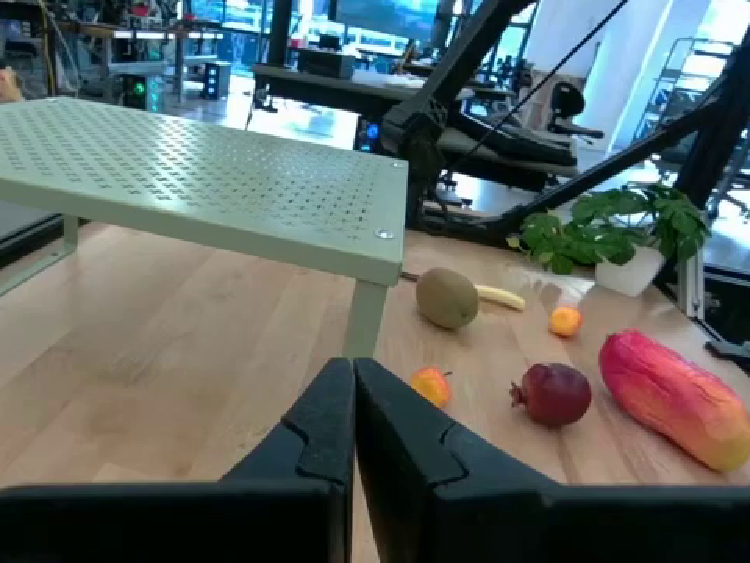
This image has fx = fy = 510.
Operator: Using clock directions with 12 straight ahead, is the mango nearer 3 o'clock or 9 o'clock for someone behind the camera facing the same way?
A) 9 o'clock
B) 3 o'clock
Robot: B)
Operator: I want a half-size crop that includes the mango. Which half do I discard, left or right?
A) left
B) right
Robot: A)
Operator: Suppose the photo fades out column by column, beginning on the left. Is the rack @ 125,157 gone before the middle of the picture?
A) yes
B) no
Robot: A)
